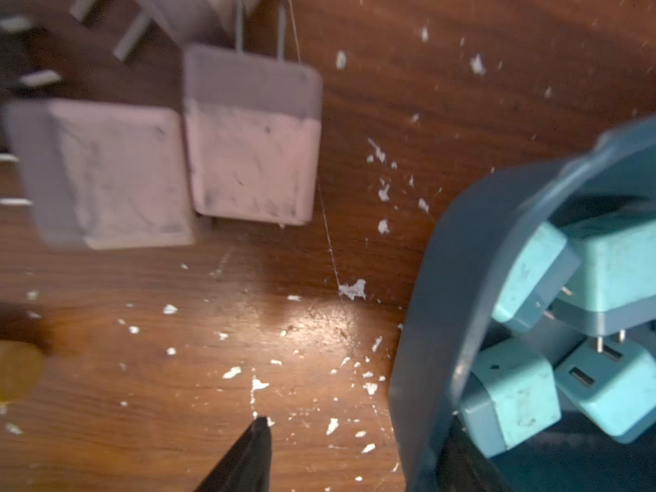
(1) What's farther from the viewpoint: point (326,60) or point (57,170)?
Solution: point (326,60)
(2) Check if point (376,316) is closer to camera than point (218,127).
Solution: no
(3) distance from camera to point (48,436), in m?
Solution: 0.135m
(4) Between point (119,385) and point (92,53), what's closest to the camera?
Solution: point (92,53)
